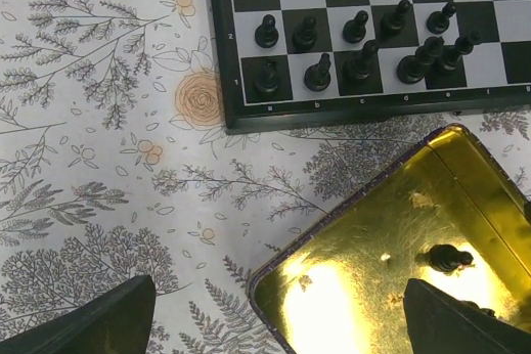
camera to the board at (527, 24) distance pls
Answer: ~12.7 inches
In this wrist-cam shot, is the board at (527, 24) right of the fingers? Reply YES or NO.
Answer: YES
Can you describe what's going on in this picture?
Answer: A chessboard with black pieces on it sits at the top of a table covered in a pale cloth with a plant and flower pattern. At the lower right is a shiny gold-coloured tray holding some more dark pieces. Two dark gripper fingers show at the bottom edge.
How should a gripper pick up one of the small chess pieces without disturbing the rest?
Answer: Grip it gently around its upper part and lift it straight up so it doesn't knock over its neighbours.
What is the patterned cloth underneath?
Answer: The chessboard and the gold tray
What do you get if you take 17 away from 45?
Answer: Taking 17 away from 45 leaves 28.
